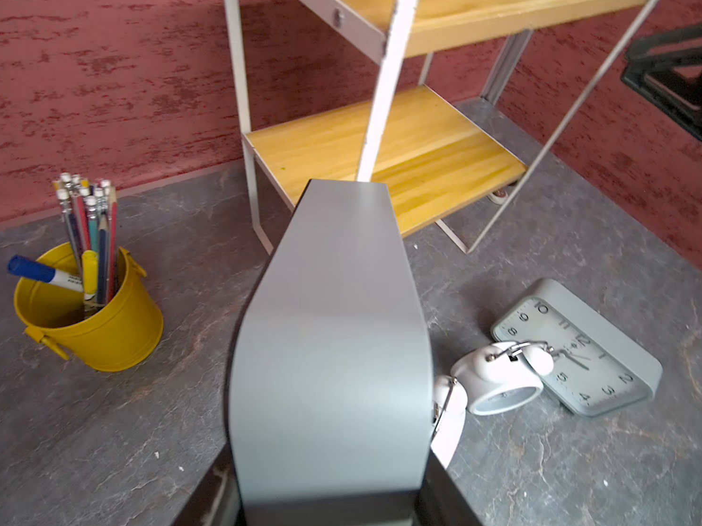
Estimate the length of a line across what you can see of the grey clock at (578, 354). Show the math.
Actual span ≈ 10.8 cm
Endpoints: (550, 390), (606, 320)
Span in pixels = √((606 - 550)² + (390 - 320)²) = 90 px
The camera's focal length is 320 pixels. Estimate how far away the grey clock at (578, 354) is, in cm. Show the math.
Distance from the camera = focal length × actual span / span in pixels = 320 × 10.8 / 90 = 38.4 cm
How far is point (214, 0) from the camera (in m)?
0.417
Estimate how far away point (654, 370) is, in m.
0.331
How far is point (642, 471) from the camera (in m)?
0.373
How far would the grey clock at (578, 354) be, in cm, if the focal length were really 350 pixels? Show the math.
Distance from the camera = focal length × actual span / span in pixels = 350 × 10.8 / 90 = 42.0 cm
